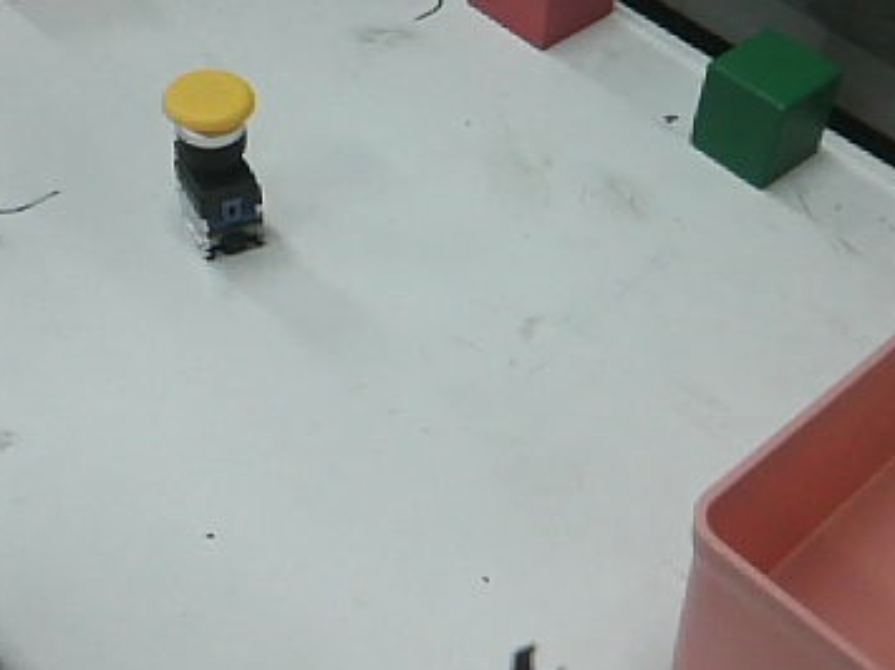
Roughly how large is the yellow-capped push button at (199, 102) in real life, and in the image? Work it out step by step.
Physical size ≈ 3.6 cm
Edge pixels: (165, 102), (253, 102)
Size in the image = 253 - 165 = 88 px
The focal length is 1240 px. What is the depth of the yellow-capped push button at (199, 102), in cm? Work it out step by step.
Depth = focal length · physical size / size in the image = 1240 · 3.6 / 88 = 50.7 cm
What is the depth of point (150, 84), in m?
0.641
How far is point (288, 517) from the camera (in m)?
0.485
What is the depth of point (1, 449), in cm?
49.5
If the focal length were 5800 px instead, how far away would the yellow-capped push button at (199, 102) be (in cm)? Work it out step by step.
Depth = focal length · physical size / size in the image = 5800 · 3.6 / 88 = 237.3 cm
